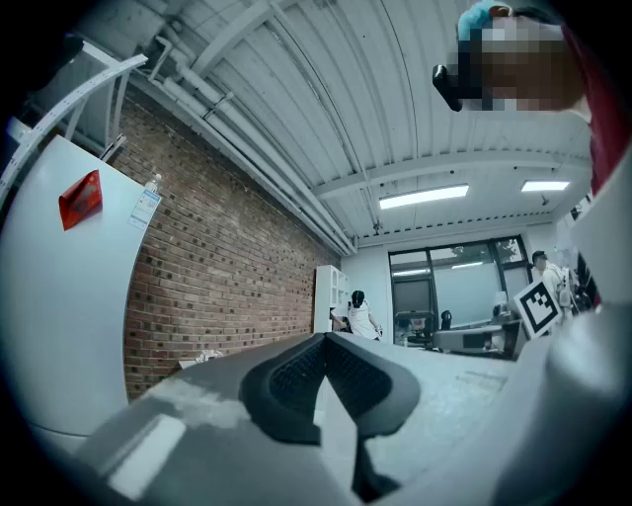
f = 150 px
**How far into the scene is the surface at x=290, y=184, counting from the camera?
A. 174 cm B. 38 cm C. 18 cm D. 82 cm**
A.

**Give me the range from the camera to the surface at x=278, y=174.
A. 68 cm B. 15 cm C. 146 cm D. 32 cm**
C.

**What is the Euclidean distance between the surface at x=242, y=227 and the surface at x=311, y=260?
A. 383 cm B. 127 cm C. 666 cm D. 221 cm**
B.

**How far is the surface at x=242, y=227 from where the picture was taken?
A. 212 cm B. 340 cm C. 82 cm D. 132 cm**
D.

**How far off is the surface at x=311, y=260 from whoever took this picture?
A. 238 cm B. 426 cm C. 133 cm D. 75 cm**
A.

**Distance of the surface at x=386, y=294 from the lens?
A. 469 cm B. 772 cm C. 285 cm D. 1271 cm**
C.

